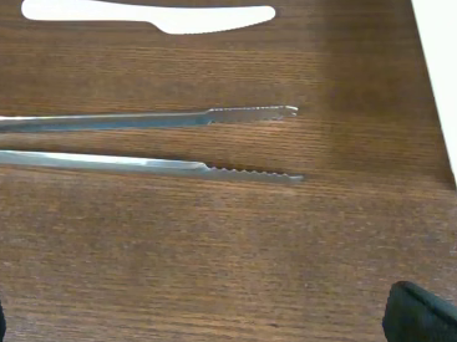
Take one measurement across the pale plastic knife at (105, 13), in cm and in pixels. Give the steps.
True span ≈ 17.0 cm
Endpoints: (21, 9), (260, 22)
Span in the image = sqrt((260 - 21)^2 + (22 - 9)^2) = 239 px
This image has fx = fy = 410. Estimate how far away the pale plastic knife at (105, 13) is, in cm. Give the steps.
Depth = focal length * true span / span in the image = 410 * 17.0 / 239 = 29.2 cm
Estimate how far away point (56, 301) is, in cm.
19.3
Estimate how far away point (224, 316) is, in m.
0.183
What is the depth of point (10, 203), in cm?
22.0
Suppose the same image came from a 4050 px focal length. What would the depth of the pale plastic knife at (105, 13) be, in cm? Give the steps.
Depth = focal length * true span / span in the image = 4050 * 17.0 / 239 = 288.1 cm
